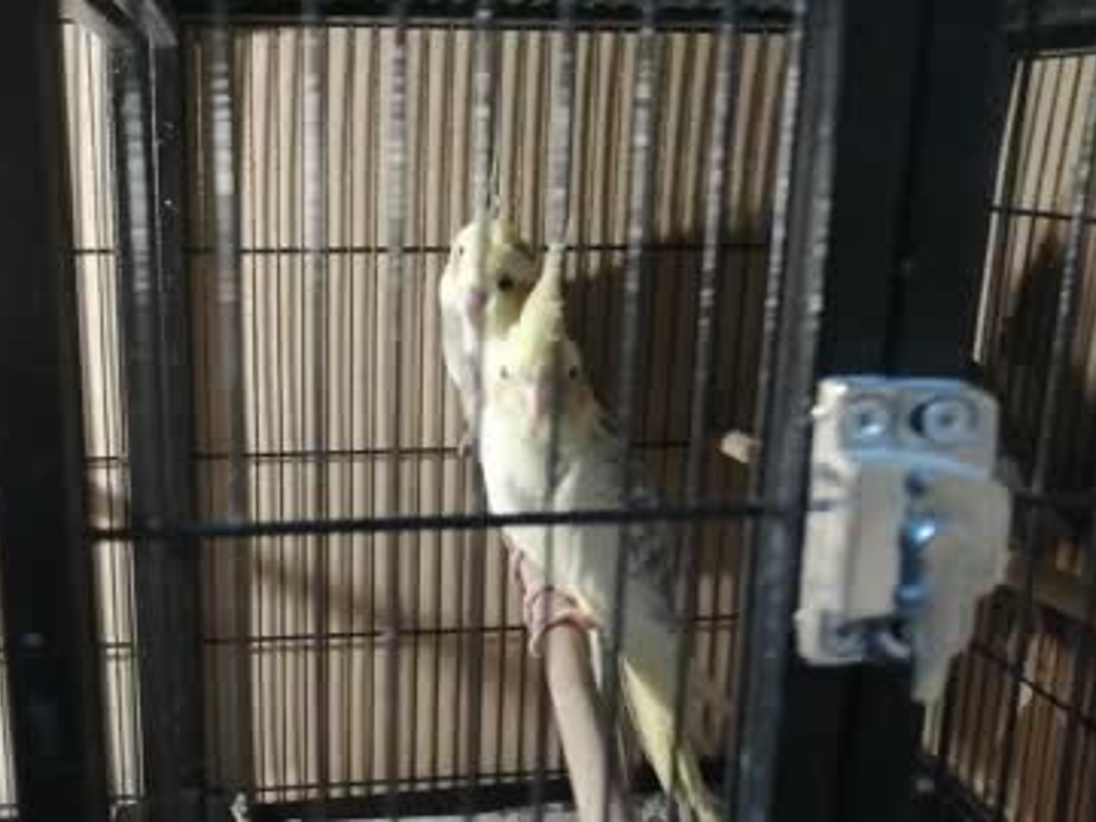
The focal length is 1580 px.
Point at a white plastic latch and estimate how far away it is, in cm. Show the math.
Position in the image: (899, 525)
Opposite edges: (887, 662), (914, 382)
Span in pixels = sqrt((914 - 887)^2 + (662 - 382)^2) = 281 px
Physical span ≈ 5.6 cm
Distance from the camera = focal length * physical span / span in pixels = 1580 * 5.6 / 281 = 31.5 cm
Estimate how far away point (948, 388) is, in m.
0.317
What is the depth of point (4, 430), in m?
0.305
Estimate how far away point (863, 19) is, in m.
0.310
